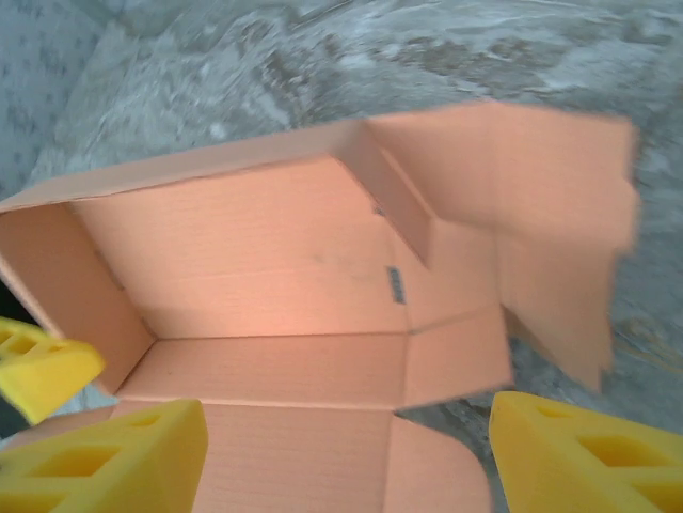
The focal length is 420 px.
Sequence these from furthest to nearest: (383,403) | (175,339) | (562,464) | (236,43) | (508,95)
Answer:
(236,43)
(508,95)
(175,339)
(383,403)
(562,464)

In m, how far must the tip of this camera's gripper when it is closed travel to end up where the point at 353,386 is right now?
0.081

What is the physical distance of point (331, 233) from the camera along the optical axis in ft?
0.547

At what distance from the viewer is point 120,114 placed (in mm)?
550

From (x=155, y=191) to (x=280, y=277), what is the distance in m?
0.063

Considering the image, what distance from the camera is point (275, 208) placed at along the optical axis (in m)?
0.166

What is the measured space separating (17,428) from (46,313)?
61 mm

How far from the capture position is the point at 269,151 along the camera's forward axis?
0.436 feet

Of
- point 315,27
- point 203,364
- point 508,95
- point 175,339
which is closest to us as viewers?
point 203,364

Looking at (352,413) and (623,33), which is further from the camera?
(623,33)

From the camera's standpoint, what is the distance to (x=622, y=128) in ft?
0.312

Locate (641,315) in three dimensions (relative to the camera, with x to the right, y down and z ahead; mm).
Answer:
(131, 26, 181)

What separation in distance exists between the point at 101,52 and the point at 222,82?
0.394 meters

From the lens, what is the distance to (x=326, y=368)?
18.3 cm

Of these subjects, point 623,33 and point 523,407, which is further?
point 623,33

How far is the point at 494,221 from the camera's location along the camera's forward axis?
14.5cm

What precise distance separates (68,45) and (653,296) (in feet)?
2.924

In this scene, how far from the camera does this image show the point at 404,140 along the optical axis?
136mm

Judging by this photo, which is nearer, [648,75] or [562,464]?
[562,464]

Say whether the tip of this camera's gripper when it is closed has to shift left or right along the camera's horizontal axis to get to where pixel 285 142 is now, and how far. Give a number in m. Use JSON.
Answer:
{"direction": "left", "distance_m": 0.020}

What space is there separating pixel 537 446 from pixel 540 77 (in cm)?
24.0

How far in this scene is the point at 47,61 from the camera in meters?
0.690

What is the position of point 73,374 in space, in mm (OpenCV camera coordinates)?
(-120, 52, 184)

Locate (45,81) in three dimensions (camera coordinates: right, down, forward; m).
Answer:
(-0.498, -0.293, 0.691)

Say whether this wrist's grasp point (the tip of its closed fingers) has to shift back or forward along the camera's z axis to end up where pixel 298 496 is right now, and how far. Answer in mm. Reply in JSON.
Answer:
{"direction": "forward", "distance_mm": 57}

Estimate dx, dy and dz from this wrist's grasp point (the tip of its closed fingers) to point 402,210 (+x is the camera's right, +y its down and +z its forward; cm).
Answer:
(1.9, -5.1, 4.4)

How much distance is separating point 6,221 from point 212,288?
0.276ft
